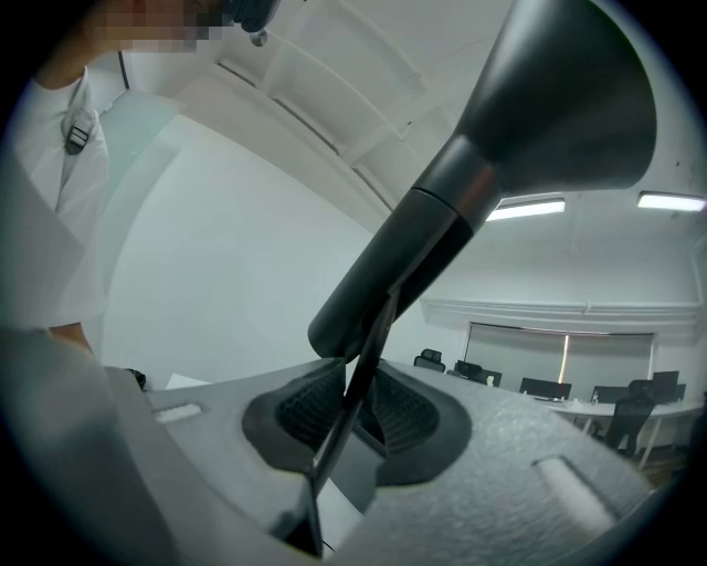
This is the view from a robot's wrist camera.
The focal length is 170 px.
(1) Looking at this photo, what's the depth of pixel (356,163)?
A. 8 feet
B. 16 feet
Solution: A.
(2) Looking at this photo, what's the depth of pixel (384,171)?
A. 20 feet
B. 8 feet
C. 13 feet
D. 5 feet
Solution: B.
(3) Looking at this photo, what's the depth of pixel (274,176)?
A. 3 feet
B. 5 feet
Solution: B.
